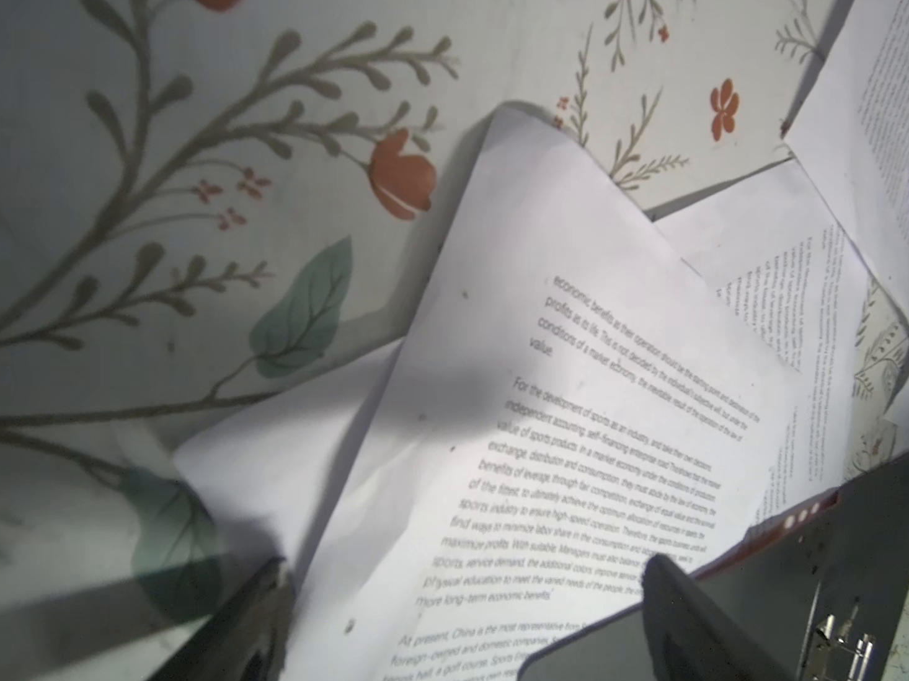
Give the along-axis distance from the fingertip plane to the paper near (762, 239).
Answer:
Around 103 mm forward.
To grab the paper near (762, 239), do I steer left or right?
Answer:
The answer is right.
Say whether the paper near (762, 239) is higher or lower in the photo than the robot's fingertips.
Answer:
The paper near (762, 239) is higher in the photo.
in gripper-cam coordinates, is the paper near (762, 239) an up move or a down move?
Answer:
Up in the wrist-cam view.
